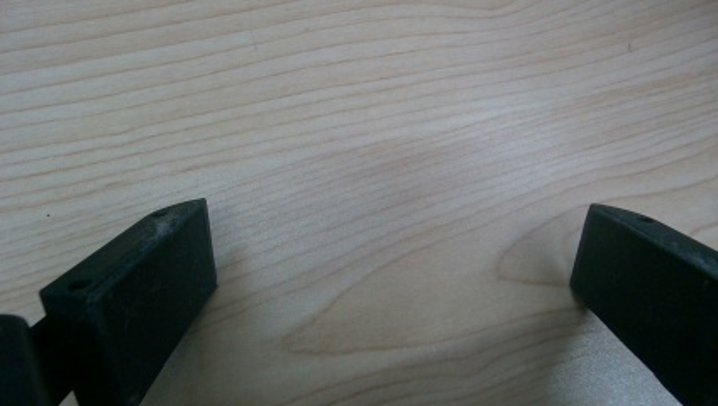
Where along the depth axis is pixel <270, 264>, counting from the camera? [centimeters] 10
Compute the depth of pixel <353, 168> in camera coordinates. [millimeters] 110
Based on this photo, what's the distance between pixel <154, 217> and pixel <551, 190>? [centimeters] 10
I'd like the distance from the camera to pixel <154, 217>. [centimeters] 8
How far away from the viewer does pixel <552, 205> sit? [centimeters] 11
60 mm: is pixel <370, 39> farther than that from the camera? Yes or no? yes
